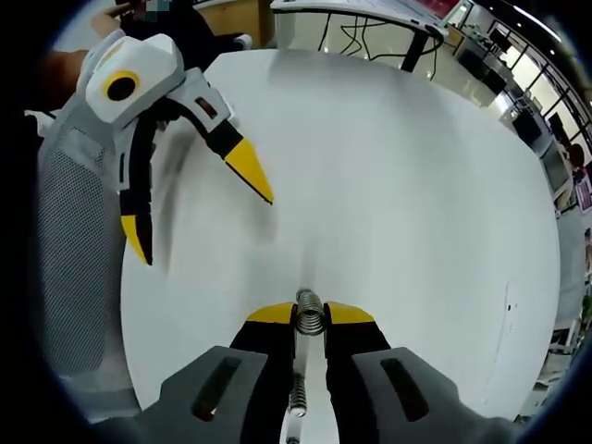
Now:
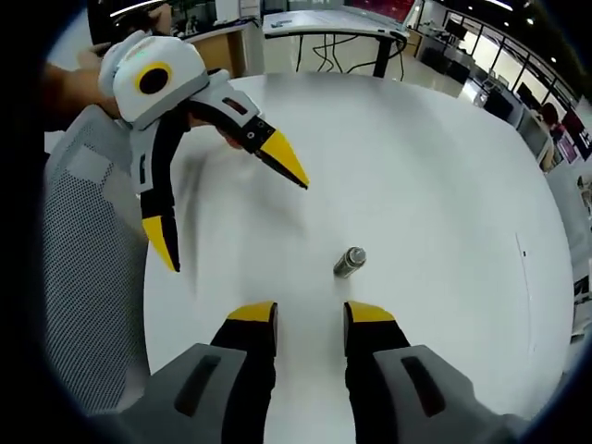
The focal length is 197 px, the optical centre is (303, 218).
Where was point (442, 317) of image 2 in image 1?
hidden
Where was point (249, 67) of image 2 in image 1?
[278, 33]
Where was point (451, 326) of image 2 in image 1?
hidden
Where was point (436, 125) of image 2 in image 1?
[455, 139]
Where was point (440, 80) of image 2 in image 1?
[474, 85]
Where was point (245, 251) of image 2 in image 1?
[213, 248]
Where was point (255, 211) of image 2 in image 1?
[230, 208]
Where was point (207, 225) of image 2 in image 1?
[183, 214]
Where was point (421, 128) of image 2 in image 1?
[437, 139]
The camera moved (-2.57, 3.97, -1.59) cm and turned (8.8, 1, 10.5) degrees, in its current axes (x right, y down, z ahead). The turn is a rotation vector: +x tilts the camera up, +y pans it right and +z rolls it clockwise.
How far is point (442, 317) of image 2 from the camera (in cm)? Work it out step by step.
Same point in image 1: hidden, so can't triangulate
Estimated depth ≈ 14.9 cm
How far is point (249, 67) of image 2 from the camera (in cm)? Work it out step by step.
Same point in image 1: (278, 33)
Lens distortion: too large to triangulate
Estimated depth ≈ 174.9 cm
